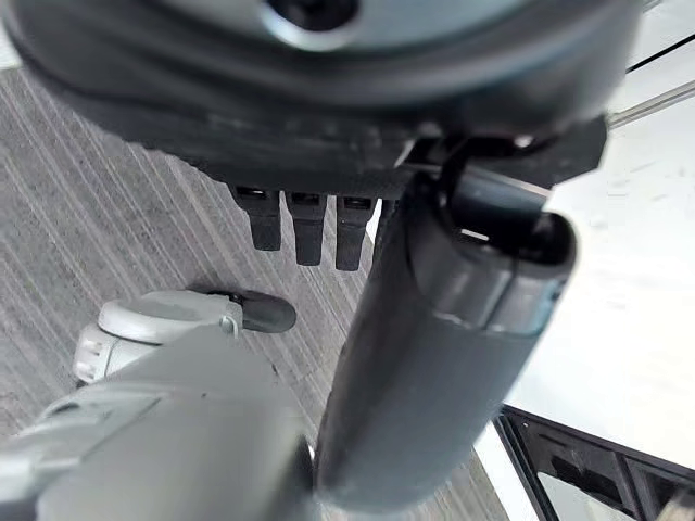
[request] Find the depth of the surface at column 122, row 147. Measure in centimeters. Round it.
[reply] 52 centimeters
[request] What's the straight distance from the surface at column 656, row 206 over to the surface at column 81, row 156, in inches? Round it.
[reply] 28 inches
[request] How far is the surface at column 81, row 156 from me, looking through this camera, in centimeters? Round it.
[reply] 50 centimeters
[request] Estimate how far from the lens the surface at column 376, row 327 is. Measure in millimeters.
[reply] 60 millimeters
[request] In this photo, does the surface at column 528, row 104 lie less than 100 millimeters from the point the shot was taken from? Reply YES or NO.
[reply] YES
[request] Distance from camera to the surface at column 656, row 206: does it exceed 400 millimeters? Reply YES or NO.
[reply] NO
